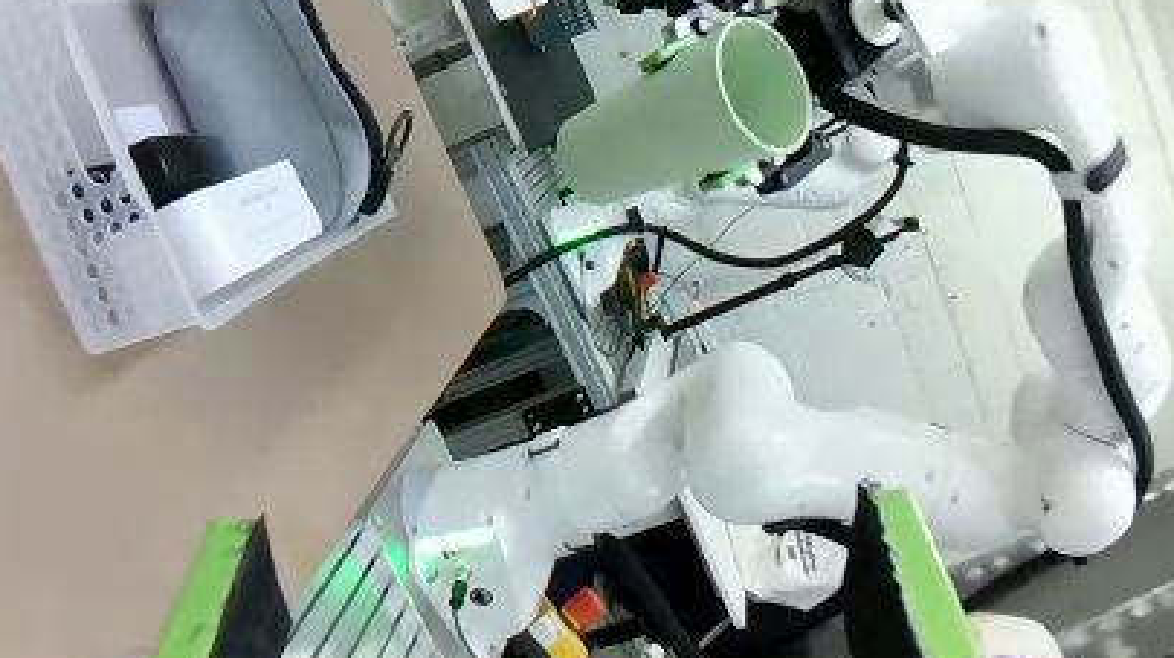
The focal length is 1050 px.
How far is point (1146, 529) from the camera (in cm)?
299.9
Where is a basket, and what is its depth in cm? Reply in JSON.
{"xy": [50, 18], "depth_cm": 44.0}
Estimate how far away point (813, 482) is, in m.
0.84
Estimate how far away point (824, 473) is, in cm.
84.2
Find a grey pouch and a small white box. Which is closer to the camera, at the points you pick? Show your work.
Grey pouch: at (262, 82), depth ≈ 64.0 cm
Small white box: at (242, 221), depth ≈ 52.1 cm
Depths: 52.1 < 64.0
Answer: small white box
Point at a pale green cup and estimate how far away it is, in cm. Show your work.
Position in the image: (726, 120)
Opposite edges: (666, 66), (697, 178)
Apparent size = √((697 − 666)² + (178 − 66)²) = 116 px
Physical size ≈ 7.2 cm
Depth = focal length × physical size / apparent size = 1050 × 7.2 / 116 = 65.2 cm
